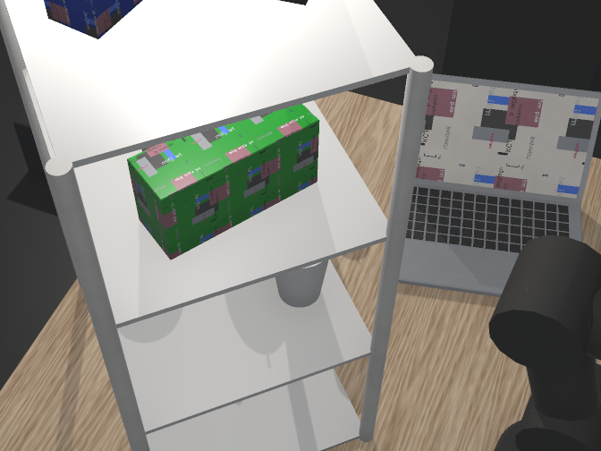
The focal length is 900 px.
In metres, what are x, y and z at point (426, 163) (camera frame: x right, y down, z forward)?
(0.209, -0.103, 1.505)

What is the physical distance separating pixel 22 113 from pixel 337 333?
1.869m

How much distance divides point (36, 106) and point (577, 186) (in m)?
0.891

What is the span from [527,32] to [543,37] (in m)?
0.051

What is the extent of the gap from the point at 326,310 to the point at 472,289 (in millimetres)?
367

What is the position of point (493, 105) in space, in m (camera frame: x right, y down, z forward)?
(0.308, -0.192, 1.454)

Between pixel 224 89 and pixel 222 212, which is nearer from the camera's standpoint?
pixel 224 89

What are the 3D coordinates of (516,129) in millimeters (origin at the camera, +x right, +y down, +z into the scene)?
(347, -155, 1464)

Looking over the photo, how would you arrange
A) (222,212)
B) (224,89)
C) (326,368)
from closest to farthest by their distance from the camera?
(224,89), (222,212), (326,368)

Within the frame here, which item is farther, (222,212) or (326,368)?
(326,368)

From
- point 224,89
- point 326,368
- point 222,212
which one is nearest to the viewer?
point 224,89

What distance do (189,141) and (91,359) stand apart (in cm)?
57.5

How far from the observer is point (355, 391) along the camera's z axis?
1286 millimetres

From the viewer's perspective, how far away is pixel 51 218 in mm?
2700

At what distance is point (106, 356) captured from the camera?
84.6 centimetres

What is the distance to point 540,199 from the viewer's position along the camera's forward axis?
1502mm

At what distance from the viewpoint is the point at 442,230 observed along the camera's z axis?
145.7 cm

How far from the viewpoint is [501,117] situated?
4.789 ft

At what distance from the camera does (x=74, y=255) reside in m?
0.725

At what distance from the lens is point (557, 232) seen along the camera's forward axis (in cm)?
145.9

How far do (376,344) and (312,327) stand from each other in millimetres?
86

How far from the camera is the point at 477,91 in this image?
57.07 inches

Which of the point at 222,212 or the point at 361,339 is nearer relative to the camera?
the point at 222,212
